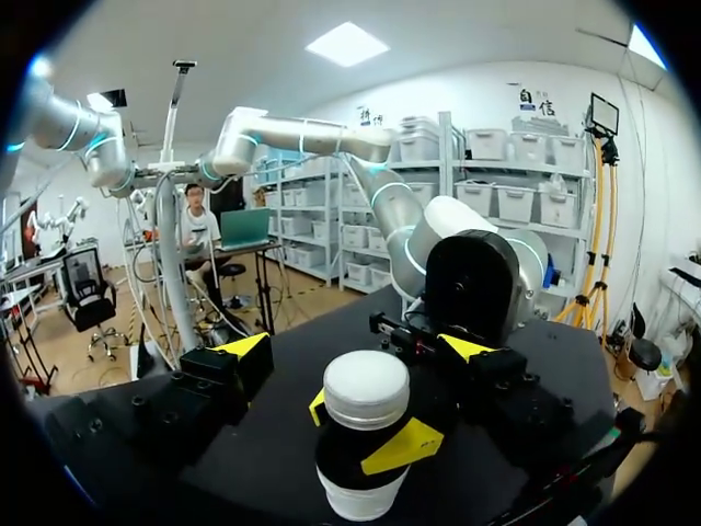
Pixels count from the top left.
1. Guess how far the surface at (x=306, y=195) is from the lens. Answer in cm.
280.4
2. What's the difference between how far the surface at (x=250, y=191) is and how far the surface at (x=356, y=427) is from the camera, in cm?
411.2
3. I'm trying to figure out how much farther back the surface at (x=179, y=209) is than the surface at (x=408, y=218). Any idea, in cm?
37.3
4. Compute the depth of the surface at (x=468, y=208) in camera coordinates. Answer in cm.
31.7
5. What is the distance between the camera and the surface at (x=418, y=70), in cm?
186.2
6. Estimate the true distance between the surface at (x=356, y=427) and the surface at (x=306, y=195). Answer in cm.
292.6
